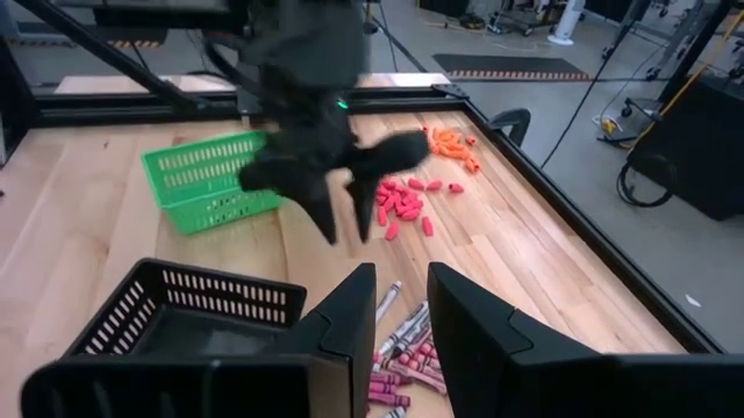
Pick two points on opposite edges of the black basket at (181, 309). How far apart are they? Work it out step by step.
Physical size ≈ 15.7 cm
Edges: (101, 307), (302, 307)
Size in the image = 302 - 101 = 201 px
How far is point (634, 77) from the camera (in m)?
3.442
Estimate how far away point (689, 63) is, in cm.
272.4
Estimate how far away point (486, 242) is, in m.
0.481
